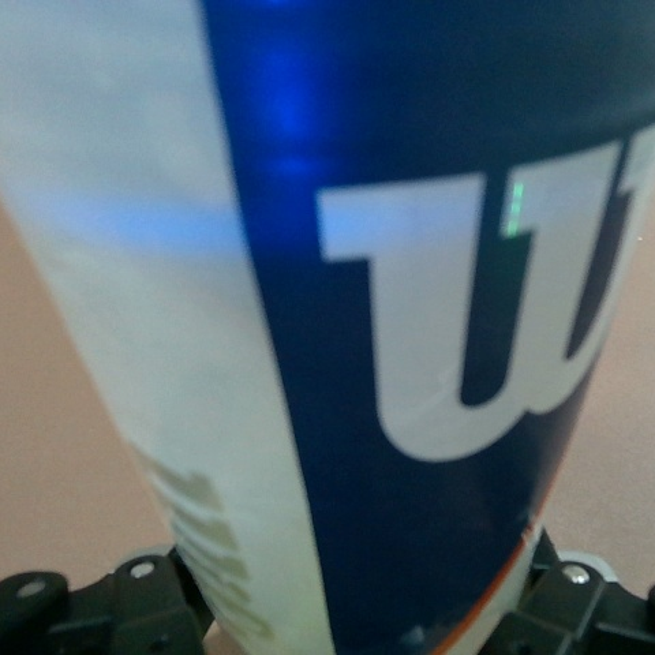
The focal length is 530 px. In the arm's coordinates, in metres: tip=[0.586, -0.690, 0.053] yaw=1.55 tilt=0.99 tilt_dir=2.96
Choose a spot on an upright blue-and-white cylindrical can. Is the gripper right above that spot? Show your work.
Upright blue-and-white cylindrical can: pixel (418, 314)
Going straight down, the gripper lands at: (349, 604)
Offset right in the picture ≈ -0.015 m, ignoring height (the point only appears right of the landing spot because of the viewpoint)
Offset up in the picture ≈ -0.037 m, ignoring height (the point only appears above the landing spot because of the viewpoint)
Picture right, in the arm's axes = (cos(yaw), sin(yaw)) = (cos(1.55), sin(1.55)) = (0.021, 1.000)
Picture up, in the arm's axes = (-sin(yaw), cos(yaw)) = (-1.000, 0.021)
Move = offset right · picture right + offset up · picture up = -0.015 · (0.021, 1.000) + (-0.037) · (-1.000, 0.021) = (0.037, -0.016) m
Target = tip + move = (0.586, -0.690) + (0.037, -0.016) = (0.623, -0.706) m
Length of the move = √(0.037² + (-0.016)²) = 0.040 m
Lined up (within 0.02 m)? 0.040 ≥ 0.02, so no
